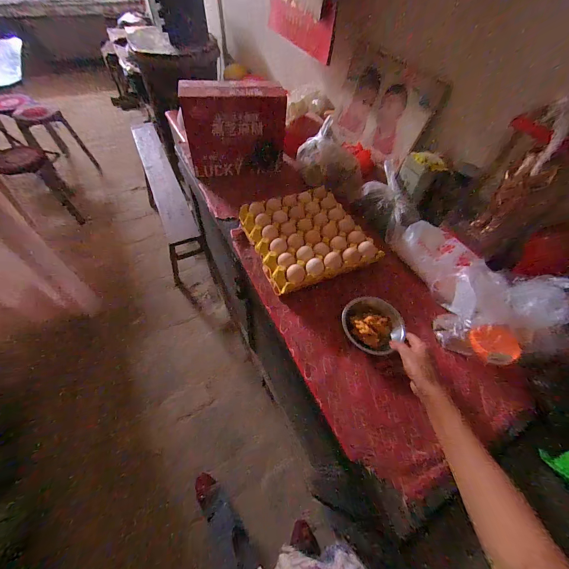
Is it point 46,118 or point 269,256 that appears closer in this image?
point 269,256

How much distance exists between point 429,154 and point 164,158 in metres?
1.45

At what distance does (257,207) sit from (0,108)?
7.294ft

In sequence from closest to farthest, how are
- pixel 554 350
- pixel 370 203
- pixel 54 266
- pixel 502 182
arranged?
pixel 554 350 → pixel 502 182 → pixel 370 203 → pixel 54 266

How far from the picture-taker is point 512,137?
0.54 metres

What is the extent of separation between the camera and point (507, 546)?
0.983 ft

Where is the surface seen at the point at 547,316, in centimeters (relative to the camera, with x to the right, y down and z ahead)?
(48.3, 5.9, 47.9)

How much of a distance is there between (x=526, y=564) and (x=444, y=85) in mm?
909

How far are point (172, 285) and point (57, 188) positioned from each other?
1.15 metres

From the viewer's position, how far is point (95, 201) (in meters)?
2.06

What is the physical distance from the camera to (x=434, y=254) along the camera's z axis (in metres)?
0.65

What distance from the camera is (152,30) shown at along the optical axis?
1.69 m

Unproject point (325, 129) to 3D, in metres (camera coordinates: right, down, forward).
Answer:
(0.128, -0.481, 0.810)

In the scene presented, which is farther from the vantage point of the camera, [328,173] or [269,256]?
[328,173]

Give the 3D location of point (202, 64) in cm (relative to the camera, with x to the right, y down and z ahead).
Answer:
(-52.8, -141.3, 167.7)

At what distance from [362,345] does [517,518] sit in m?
0.30

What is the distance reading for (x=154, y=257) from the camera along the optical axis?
147.3 cm

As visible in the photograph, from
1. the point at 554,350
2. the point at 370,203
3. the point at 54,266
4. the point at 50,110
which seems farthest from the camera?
the point at 50,110

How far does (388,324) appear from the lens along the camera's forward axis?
576mm

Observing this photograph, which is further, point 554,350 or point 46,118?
point 46,118

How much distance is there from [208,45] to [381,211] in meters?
1.73

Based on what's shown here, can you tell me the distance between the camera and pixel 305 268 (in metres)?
0.60

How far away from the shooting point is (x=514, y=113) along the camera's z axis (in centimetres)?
52.9
